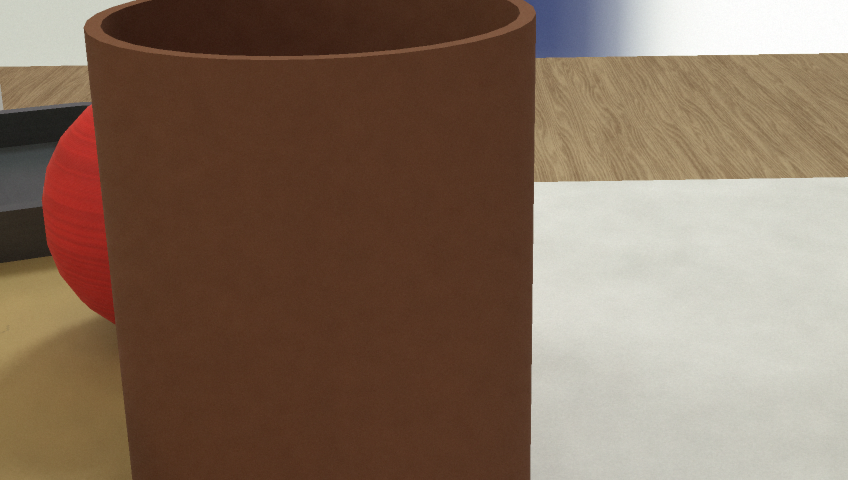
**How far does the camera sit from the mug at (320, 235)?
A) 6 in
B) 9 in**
B

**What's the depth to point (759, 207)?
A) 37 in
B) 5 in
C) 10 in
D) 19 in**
D

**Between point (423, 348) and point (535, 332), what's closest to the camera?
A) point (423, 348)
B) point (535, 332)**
A

